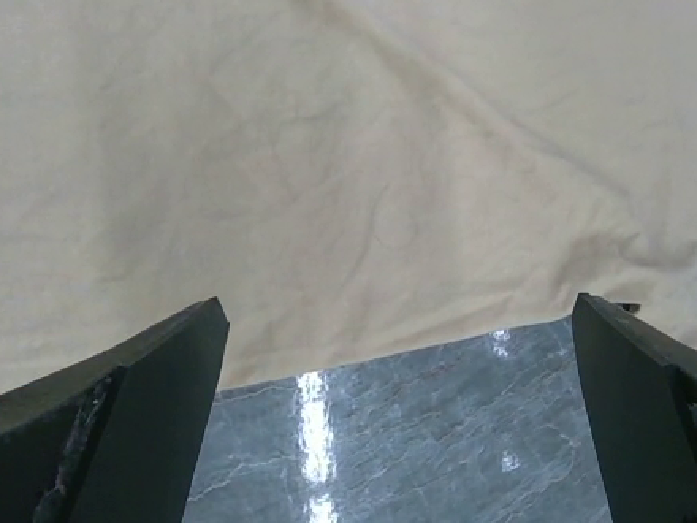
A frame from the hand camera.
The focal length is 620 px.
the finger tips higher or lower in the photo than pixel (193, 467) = higher
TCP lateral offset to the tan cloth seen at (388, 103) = left by 5 millimeters
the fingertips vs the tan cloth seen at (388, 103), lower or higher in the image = lower
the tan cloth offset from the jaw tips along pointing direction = 156 millimeters
